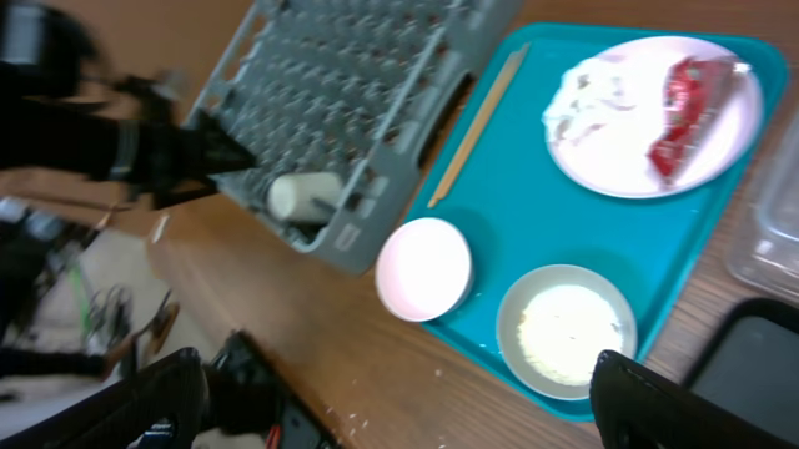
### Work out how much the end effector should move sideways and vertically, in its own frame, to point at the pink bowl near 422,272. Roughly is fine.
30 millimeters to the right, then 189 millimeters down

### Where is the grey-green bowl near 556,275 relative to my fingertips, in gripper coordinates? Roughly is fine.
156 millimeters to the right, then 142 millimeters down, then 271 millimeters forward

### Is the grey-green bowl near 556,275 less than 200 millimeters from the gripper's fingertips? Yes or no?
No

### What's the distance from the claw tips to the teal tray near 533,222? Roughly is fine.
Roughly 400 millimeters

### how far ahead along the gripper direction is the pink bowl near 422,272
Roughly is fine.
Roughly 353 millimeters

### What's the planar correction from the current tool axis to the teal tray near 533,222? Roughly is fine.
154 millimeters to the right, then 120 millimeters down

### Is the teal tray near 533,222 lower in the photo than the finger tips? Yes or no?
No

